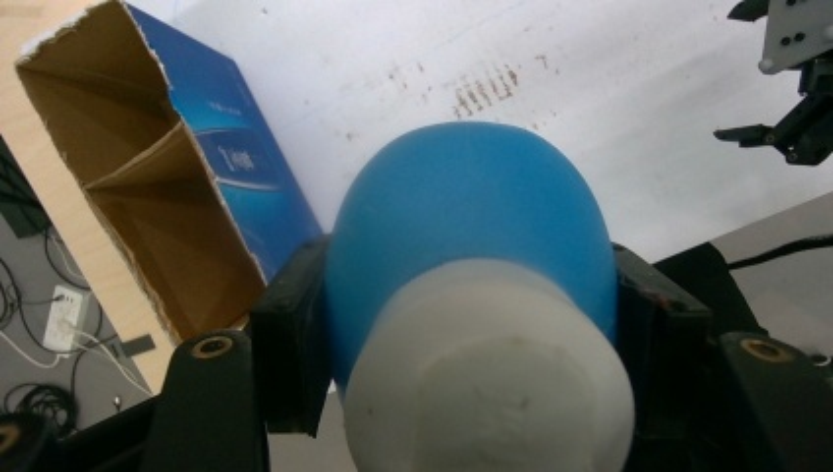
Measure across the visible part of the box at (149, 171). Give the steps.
True size ≈ 17.7 cm
Edges: (88, 206), (258, 112)
Size in the image = sqrt((258 - 88)^2 + (206 - 112)^2) = 194 px
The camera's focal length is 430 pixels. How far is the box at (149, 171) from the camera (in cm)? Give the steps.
Distance from the camera = focal length * true size / size in the image = 430 * 17.7 / 194 = 39.2 cm
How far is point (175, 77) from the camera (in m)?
0.31
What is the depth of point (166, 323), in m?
0.33
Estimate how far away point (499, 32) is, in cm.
41.9
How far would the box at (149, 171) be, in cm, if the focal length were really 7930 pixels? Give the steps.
Distance from the camera = focal length * true size / size in the image = 7930 * 17.7 / 194 = 723.5 cm
